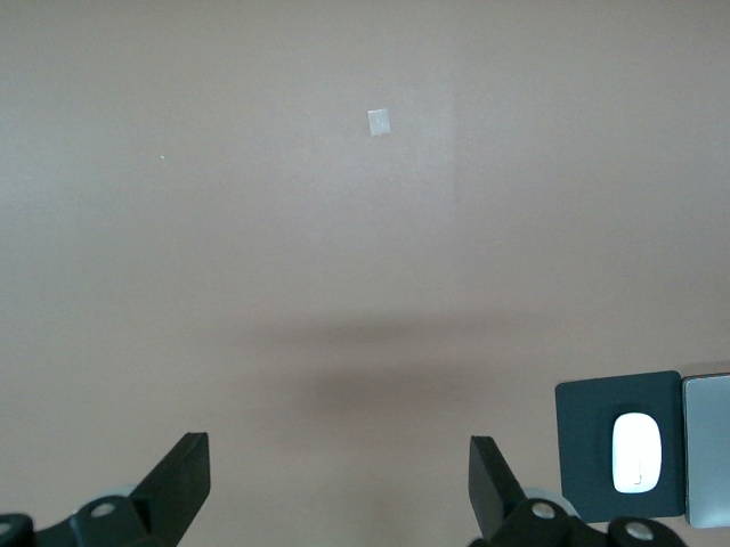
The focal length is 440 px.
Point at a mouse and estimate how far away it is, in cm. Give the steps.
Pixel: (638, 452)
Edge pixels: (613, 452), (660, 452)
Size in pixels = 660 - 613 = 47 px
Physical size ~ 6.1 cm
Depth = focal length * physical size / size in pixels = 440 * 6.1 / 47 = 57.1 cm
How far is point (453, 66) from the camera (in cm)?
52.9
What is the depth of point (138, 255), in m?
0.58
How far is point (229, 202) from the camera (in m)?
0.56
